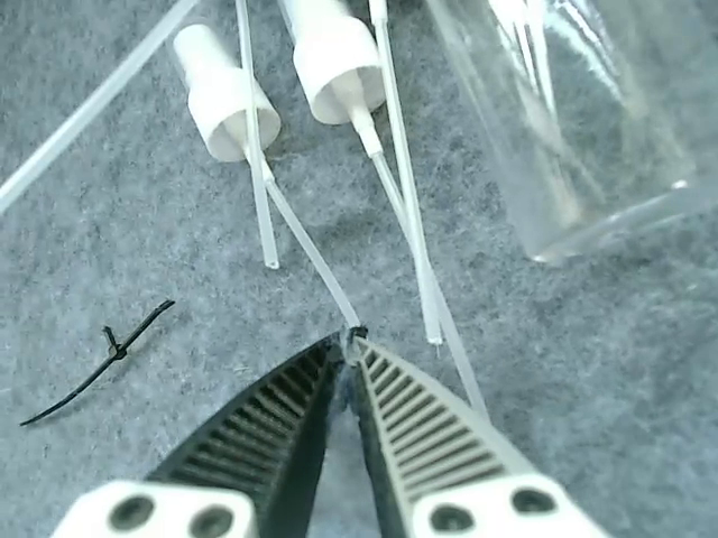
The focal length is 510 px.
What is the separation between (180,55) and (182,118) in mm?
20

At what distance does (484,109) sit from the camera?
5.00 inches

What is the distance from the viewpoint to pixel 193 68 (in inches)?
5.98

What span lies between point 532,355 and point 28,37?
22.7 cm

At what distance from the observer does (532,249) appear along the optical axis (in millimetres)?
123

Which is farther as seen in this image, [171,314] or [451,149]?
[171,314]

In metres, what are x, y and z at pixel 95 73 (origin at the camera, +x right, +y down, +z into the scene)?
(-0.098, -0.073, 0.189)

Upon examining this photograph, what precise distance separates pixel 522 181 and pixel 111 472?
0.601ft

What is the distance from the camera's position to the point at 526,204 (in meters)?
0.123

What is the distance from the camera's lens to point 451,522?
7.2 cm

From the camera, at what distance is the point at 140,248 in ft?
0.601

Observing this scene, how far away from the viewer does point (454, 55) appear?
13.0 cm

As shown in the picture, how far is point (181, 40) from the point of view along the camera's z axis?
160 millimetres

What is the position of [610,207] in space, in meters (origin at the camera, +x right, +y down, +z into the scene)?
(0.057, -0.014, 0.115)

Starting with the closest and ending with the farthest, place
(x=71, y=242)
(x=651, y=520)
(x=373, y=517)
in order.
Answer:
(x=651, y=520) < (x=373, y=517) < (x=71, y=242)

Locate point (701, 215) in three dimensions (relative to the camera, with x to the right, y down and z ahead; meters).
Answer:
(0.073, -0.011, 0.108)

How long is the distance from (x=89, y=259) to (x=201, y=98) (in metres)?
0.091

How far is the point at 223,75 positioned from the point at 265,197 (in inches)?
1.44

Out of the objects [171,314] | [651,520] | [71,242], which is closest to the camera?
[651,520]

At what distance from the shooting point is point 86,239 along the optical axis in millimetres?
196

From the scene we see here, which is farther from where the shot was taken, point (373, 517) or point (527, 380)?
point (373, 517)

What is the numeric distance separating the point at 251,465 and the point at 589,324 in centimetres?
8.1
